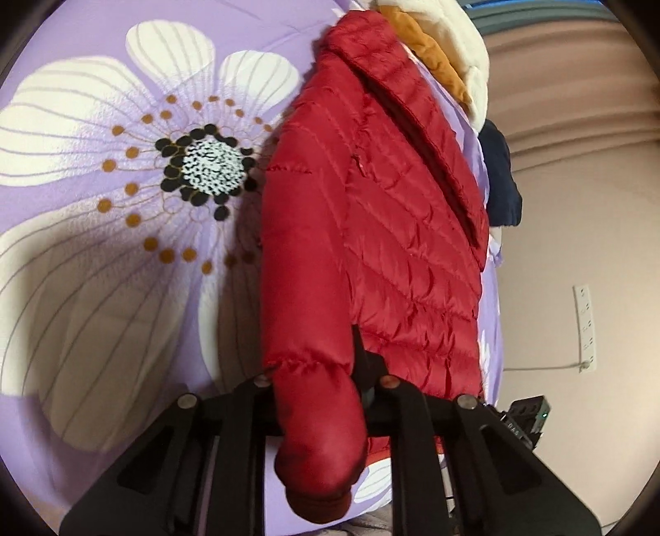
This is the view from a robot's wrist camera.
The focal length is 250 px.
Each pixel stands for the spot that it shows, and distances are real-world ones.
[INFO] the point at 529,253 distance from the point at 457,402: 141.3 cm
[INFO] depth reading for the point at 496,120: 104.1 cm
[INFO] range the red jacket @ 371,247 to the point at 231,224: 8.1 cm
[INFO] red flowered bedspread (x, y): can't see any red flowered bedspread
